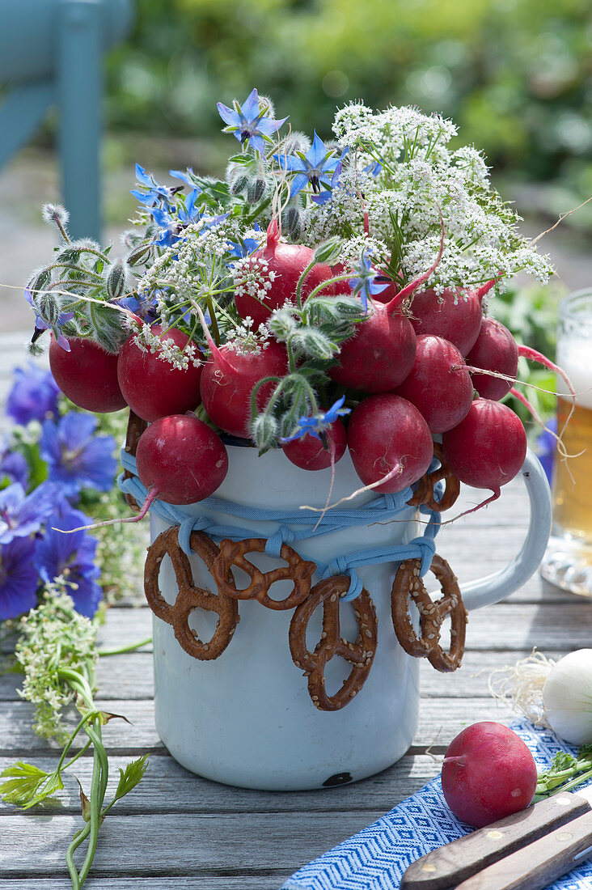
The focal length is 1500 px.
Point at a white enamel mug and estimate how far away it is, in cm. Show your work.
Pixel: (261, 670)
Edges: (192, 769), (528, 454)
Size in the image = sqrt((528 - 192)^2 + (769 - 454)^2) = 461 px
Actual size ≈ 16.6 cm
Distance = focal length * actual size / size in the image = 1500 * 16.6 / 461 = 54.0 cm
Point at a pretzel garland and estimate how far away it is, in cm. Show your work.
Pixel: (311, 601)
Edges: (146, 590), (464, 614)
Size in the image = sqrt((464 - 146)^2 + (614 - 590)^2) = 319 px
Actual size ≈ 11.2 cm
Distance = focal length * actual size / size in the image = 1500 * 11.2 / 319 = 52.7 cm
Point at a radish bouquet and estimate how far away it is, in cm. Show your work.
Pixel: (302, 306)
Edges: (35, 328), (548, 274)
Size in the image = sqrt((548 - 35)^2 + (328 - 274)^2) = 516 px
Actual size ≈ 17.4 cm
Distance = focal length * actual size / size in the image = 1500 * 17.4 / 516 = 50.6 cm
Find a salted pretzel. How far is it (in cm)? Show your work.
Pixel: (333, 641)
Edges: (331, 710), (336, 575)
Size in the image = sqrt((336 - 331)^2 + (710 - 575)^2) = 135 px
Actual size ≈ 4.7 cm
Distance = focal length * actual size / size in the image = 1500 * 4.7 / 135 = 52.2 cm
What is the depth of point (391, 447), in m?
0.481
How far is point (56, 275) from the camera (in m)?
0.517
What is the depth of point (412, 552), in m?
0.534
